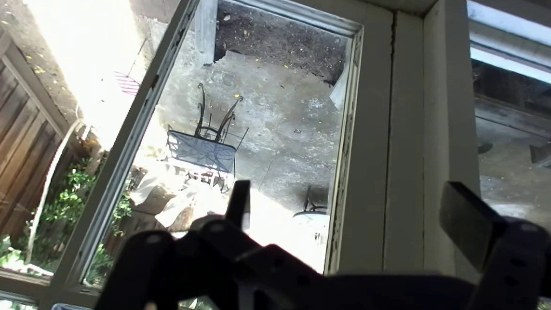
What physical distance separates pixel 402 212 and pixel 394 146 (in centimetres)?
8.3

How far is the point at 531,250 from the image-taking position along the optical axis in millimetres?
97

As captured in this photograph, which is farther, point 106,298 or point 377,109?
point 377,109

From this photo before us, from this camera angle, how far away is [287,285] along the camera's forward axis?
0.271 feet

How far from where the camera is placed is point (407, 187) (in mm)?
411

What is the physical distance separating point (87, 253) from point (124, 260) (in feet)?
0.87

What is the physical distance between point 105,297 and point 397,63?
48.9cm

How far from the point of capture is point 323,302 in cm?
7.5

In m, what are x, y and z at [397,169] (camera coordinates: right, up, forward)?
(0.145, -0.017, 0.418)

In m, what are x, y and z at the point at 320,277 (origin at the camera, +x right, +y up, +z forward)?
(0.011, -0.030, 0.086)

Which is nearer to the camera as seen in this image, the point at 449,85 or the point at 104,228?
the point at 104,228

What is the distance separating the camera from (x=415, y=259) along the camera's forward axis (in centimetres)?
37.9

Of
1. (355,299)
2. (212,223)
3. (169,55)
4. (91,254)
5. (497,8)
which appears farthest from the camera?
(497,8)

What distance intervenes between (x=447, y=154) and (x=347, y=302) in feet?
1.19

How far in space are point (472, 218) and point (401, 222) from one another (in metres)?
0.27

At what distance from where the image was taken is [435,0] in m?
0.54

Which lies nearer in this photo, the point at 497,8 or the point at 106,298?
the point at 106,298

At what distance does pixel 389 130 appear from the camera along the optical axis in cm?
44.1

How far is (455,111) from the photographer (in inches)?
16.49

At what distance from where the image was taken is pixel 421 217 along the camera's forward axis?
1.309 ft

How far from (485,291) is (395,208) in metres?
0.33

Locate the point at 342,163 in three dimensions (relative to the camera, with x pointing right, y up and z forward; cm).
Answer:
(8.0, -1.0, 42.1)

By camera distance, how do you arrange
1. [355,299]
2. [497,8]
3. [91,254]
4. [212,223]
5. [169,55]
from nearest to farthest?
[355,299] < [212,223] < [91,254] < [169,55] < [497,8]
